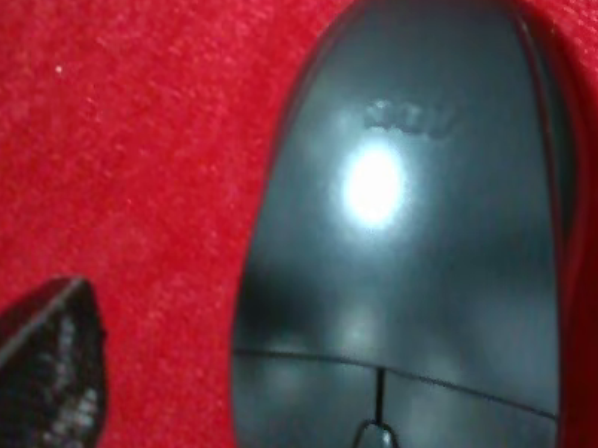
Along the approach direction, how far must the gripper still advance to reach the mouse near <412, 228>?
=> 2 centimeters
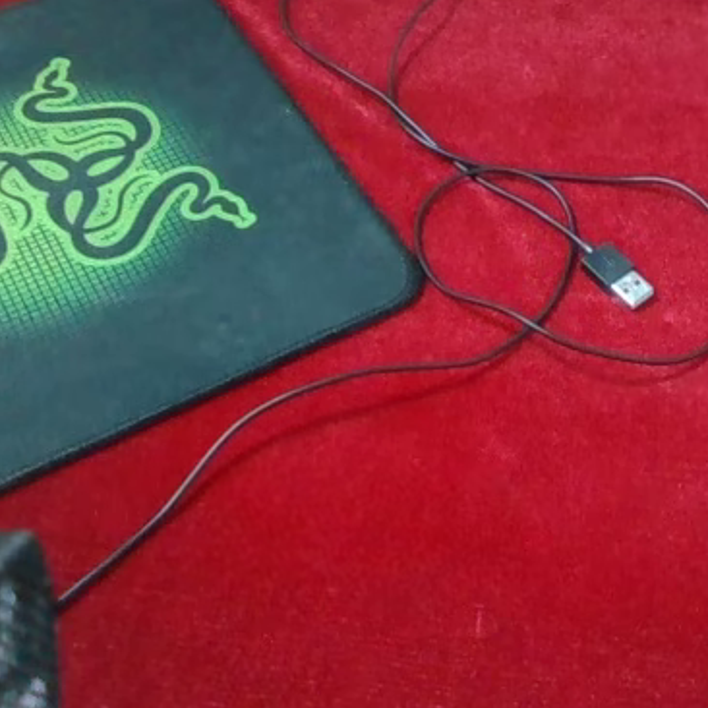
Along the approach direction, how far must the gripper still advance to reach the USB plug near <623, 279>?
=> 33 centimeters
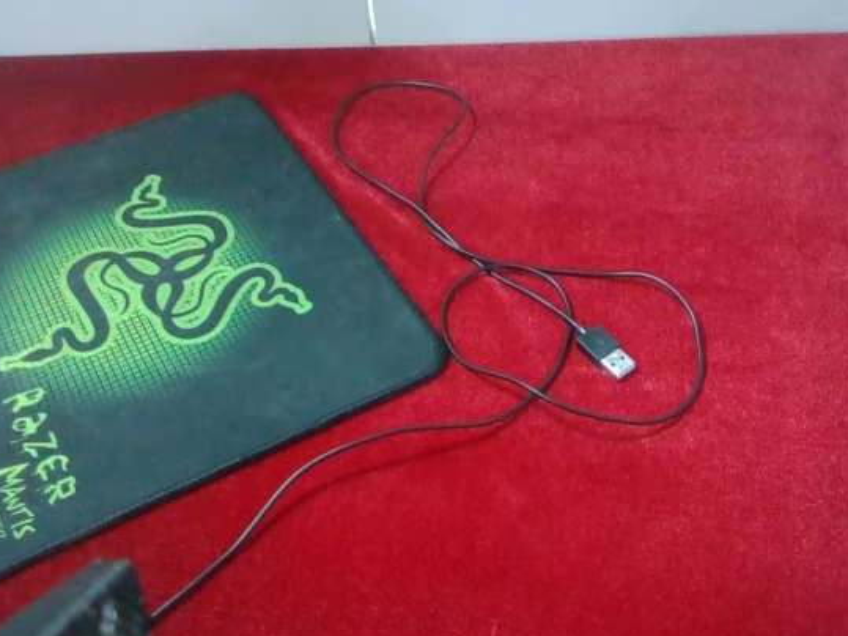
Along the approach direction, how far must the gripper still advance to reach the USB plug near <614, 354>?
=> 33 centimeters
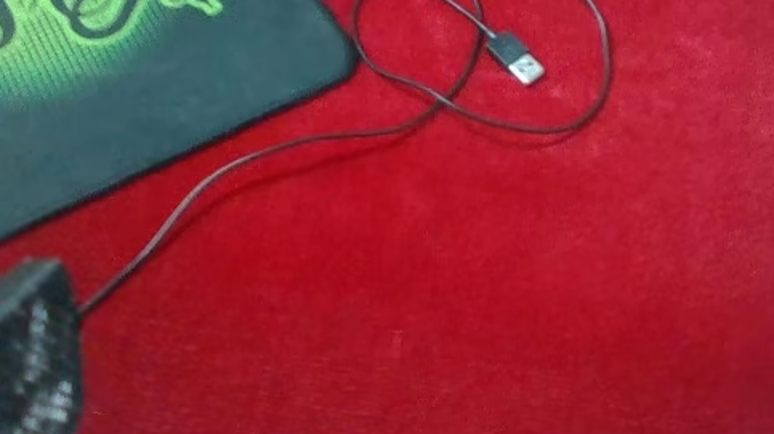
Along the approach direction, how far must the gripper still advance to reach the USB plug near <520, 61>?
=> 34 centimeters
